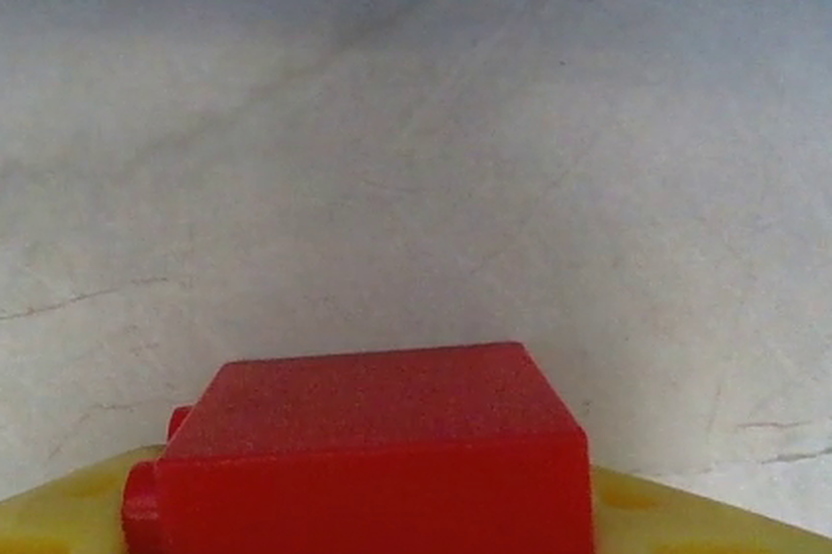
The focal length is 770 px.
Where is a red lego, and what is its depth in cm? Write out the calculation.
Pixel: (351, 511)
Opposite edges: (124, 525), (589, 508)
Apparent size = √((589 − 124)² + (525 − 508)²) = 465 px
True size ≈ 4.2 cm
Distance = focal length × true size / apparent size = 770 × 4.2 / 465 = 7.0 cm
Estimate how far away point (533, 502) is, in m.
0.065
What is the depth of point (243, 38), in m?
0.095
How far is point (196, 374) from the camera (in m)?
0.098
